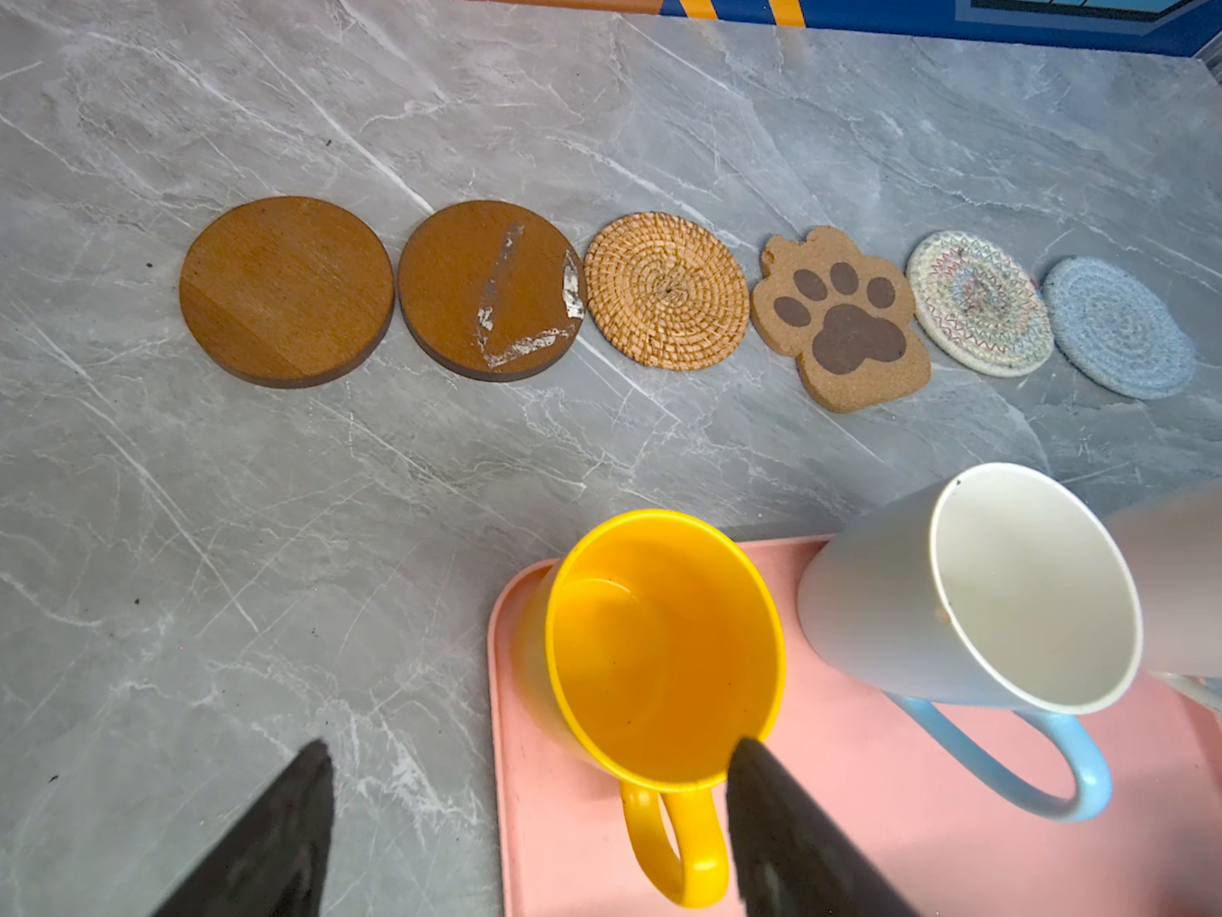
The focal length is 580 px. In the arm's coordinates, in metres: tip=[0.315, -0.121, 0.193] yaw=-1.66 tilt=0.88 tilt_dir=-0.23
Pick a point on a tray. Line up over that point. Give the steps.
Tray: pixel (887, 832)
Spot straight below the gripper: (463, 736)
Gap right in the picture: about 0.198 m
Gap up in the picture: about -0.041 m
Picture right, in the arm's axes = (cos(yaw), sin(yaw)) = (cos(-1.66), sin(-1.66)) = (-0.089, -0.996)
Picture up, in the arm's axes = (-sin(yaw), cos(yaw)) = (0.996, -0.089)
Move = gap right * picture right + gap up * picture up = 0.198 * (-0.089, -0.996) + (-0.041) * (0.996, -0.089) = (-0.058, -0.194) m
Target = tip + move = (0.315, -0.121) + (-0.058, -0.194) = (0.257, -0.315) m
Length of the move = sqrt((-0.058)^2 + (-0.194)^2) = 0.202 m
Lined up already (within 0.02 m)? 0.202 >= 0.02, so no
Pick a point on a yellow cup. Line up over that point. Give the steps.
Yellow cup: pixel (657, 655)
Spot straight below the gripper: (463, 736)
Gap right in the picture: about 0.088 m
Gap up in the picture: about 0.031 m
Picture right, in the arm's axes = (cos(yaw), sin(yaw)) = (cos(-1.66), sin(-1.66)) = (-0.089, -0.996)
Picture up, in the arm's axes = (-sin(yaw), cos(yaw)) = (0.996, -0.089)
Move = gap right * picture right + gap up * picture up = 0.088 * (-0.089, -0.996) + 0.031 * (0.996, -0.089) = (0.023, -0.090) m
Target = tip + move = (0.315, -0.121) + (0.023, -0.090) = (0.338, -0.211) m
Length of the move = sqrt(0.023^2 + (-0.090)^2) = 0.093 m
Lined up already (within 0.02 m)? 0.093 >= 0.02, so no
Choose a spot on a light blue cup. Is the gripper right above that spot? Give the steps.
Light blue cup: pixel (879, 621)
Spot straight below the gripper: (463, 736)
Gap right in the picture: about 0.162 m
Gap up in the picture: about 0.039 m
Picture right, in the arm's axes = (cos(yaw), sin(yaw)) = (cos(-1.66), sin(-1.66)) = (-0.089, -0.996)
Picture up, in the arm's axes = (-sin(yaw), cos(yaw)) = (0.996, -0.089)
Move = gap right * picture right + gap up * picture up = 0.162 * (-0.089, -0.996) + 0.039 * (0.996, -0.089) = (0.024, -0.165) m
Target = tip + move = (0.315, -0.121) + (0.024, -0.165) = (0.339, -0.286) m
Length of the move = sqrt(0.024^2 + (-0.165)^2) = 0.167 m
Lined up (within 0.02 m)? 0.167 >= 0.02, so no
